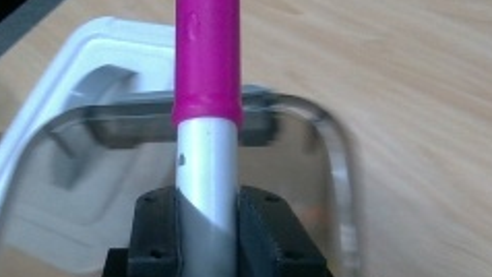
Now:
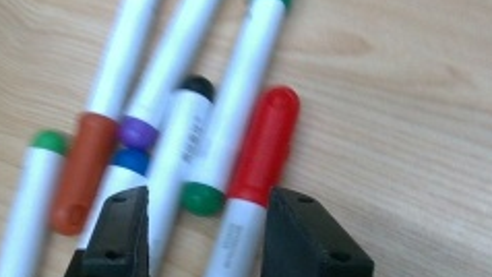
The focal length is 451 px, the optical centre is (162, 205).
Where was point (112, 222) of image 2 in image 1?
on the gripper
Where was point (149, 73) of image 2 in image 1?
out of view
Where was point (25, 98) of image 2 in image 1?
out of view
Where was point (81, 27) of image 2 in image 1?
out of view
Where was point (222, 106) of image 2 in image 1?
out of view
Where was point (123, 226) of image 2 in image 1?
on the gripper
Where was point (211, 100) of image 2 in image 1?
out of view
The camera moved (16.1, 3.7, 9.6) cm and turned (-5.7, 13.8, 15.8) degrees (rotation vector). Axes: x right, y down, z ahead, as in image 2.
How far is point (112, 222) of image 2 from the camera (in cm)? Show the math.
Match in image 1: it moves with the camera, so can't triangulate
Estimated depth ≈ 9.0 cm
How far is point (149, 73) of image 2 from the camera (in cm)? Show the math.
Match in image 1: out of view, so can't triangulate
Estimated depth ≈ 17.7 cm
